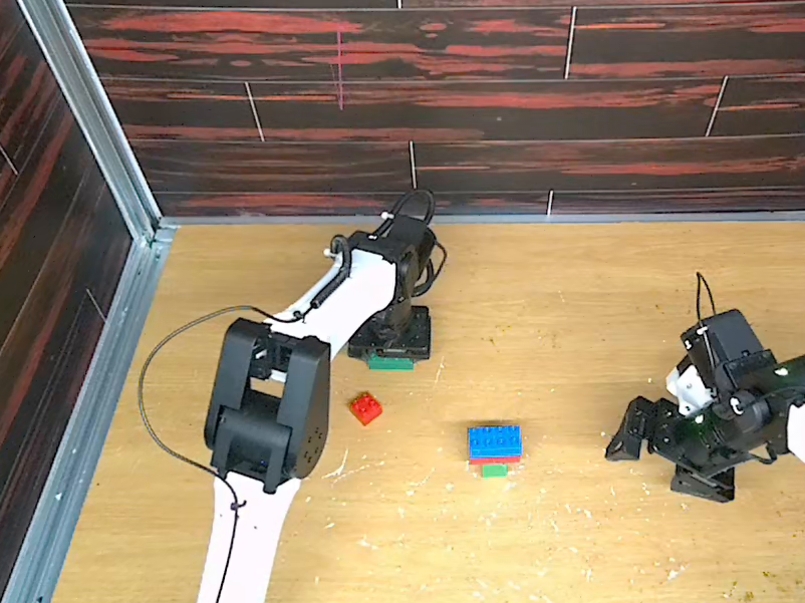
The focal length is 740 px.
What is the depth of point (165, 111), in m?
1.077
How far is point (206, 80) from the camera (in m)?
1.043
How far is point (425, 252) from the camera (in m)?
0.921
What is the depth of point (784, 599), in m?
0.846
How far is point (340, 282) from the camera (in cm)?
72.8
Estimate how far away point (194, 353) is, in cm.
106.9
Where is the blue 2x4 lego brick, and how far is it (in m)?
(486, 441), 0.890 m
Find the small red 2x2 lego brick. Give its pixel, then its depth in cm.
(362, 405), 98.5 cm
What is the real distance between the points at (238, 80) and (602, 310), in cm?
62.7
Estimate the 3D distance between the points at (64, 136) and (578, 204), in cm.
78.5
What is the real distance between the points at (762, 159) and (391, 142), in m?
0.588
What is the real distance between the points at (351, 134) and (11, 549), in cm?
70.3
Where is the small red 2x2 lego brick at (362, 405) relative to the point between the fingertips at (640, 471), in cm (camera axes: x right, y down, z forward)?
-34.0, -5.4, 13.5
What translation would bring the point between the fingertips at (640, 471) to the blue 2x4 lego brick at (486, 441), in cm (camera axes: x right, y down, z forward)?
-17.7, -2.6, 4.0
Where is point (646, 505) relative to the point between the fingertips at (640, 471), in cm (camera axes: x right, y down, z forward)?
2.4, 5.9, 6.8
